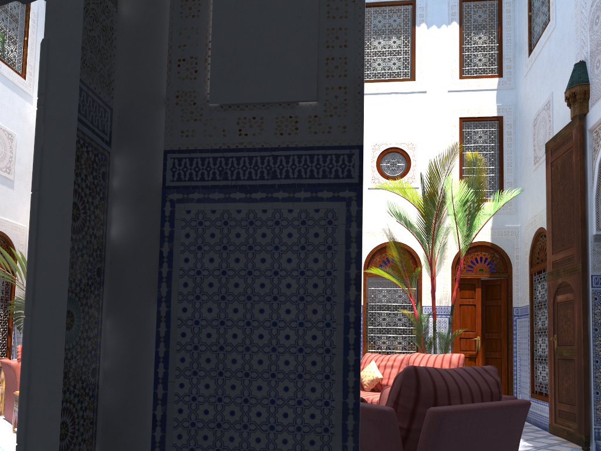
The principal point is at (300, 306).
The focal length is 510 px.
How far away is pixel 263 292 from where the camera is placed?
1.17 m

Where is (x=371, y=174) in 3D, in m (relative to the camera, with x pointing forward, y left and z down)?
(5.84, -0.81, -1.50)

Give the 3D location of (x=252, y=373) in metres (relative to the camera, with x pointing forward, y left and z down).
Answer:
(1.16, 0.11, 0.15)

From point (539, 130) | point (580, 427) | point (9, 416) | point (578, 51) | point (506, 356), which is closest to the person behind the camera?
point (580, 427)

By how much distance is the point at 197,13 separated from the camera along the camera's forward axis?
124 cm

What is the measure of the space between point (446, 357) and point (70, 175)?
12.1ft

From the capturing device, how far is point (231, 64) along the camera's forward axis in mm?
1215

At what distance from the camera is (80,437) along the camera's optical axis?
3.69 ft

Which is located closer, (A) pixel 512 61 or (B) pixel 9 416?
(B) pixel 9 416

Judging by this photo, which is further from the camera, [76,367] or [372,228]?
[372,228]

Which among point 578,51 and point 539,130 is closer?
point 578,51

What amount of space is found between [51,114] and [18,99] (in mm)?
6070

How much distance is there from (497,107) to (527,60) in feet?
1.75

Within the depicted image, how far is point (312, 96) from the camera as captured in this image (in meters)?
1.18

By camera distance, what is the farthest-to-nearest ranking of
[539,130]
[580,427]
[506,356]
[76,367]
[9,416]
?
[506,356] > [539,130] > [9,416] > [580,427] > [76,367]

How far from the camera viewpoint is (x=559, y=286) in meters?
4.18

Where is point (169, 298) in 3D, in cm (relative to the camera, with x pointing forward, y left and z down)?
(120, 31, -2)

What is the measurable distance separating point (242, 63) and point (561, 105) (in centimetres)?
420

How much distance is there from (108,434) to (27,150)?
605 cm

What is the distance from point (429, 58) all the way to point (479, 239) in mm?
2169

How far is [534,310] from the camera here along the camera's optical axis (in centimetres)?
519

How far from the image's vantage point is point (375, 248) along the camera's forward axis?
5781 millimetres

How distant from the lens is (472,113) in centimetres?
576
